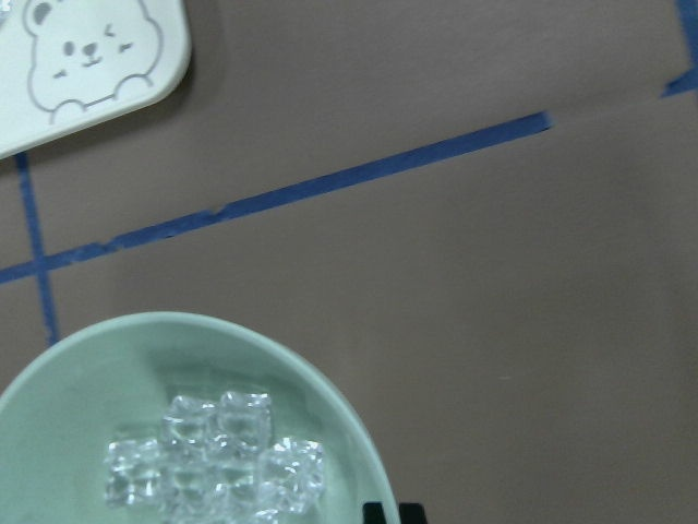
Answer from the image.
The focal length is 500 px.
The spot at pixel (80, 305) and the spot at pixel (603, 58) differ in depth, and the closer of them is the spot at pixel (603, 58).
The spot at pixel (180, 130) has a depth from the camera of 30.8 centimetres.
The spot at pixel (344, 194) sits 28.4 centimetres from the camera.
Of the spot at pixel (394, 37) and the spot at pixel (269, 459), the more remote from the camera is the spot at pixel (394, 37).
